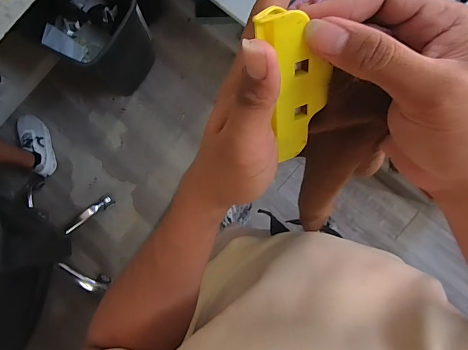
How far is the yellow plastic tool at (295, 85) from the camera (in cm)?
19.6
